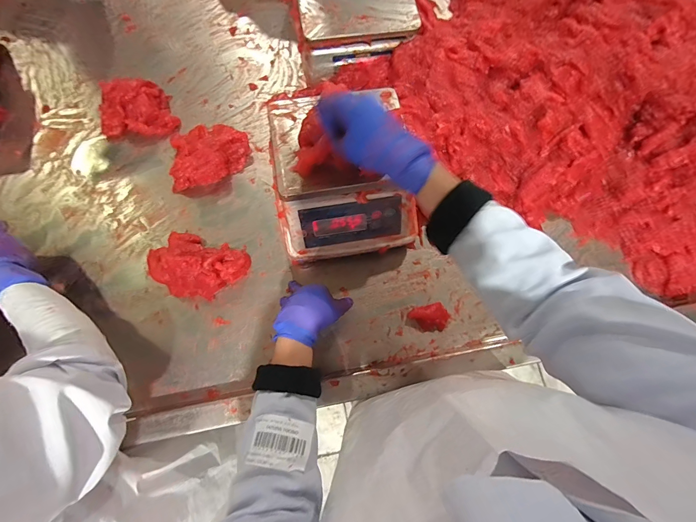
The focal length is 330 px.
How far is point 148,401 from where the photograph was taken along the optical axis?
52.2 centimetres

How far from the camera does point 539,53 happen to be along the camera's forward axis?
0.59 m

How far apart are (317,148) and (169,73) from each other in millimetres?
503

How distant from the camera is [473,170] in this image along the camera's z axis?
63.0 cm

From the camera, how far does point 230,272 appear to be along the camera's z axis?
21.87 inches

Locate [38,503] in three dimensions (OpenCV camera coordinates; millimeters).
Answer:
(-263, 207, 280)

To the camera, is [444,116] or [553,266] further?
[444,116]

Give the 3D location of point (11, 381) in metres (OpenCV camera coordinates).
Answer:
(-0.335, 0.121, 0.328)

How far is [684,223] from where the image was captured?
589 mm

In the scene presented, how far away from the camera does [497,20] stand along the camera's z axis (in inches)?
25.59

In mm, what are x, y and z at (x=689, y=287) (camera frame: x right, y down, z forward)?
(600, 47, 576)

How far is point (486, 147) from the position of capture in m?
0.62

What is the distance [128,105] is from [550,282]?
0.78m

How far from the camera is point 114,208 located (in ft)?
2.05

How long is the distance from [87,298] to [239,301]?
266 millimetres

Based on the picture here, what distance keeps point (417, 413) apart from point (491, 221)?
19.8 centimetres

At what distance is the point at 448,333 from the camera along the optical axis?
56.3cm

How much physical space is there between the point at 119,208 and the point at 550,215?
81.9 cm

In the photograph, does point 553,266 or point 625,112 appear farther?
point 625,112

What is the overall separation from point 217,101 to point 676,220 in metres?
0.91

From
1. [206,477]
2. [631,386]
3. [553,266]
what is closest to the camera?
[631,386]

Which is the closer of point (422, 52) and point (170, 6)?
point (422, 52)

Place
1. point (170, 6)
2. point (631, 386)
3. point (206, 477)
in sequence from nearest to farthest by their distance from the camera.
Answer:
point (631, 386), point (206, 477), point (170, 6)
